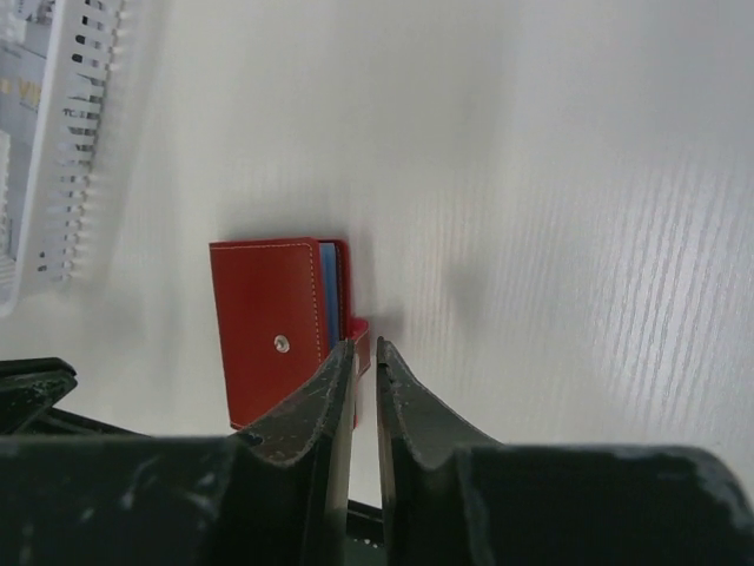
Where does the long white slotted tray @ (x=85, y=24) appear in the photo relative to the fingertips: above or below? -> above
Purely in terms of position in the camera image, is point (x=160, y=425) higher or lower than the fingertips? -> lower
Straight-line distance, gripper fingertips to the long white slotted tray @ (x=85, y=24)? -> 9.3 in
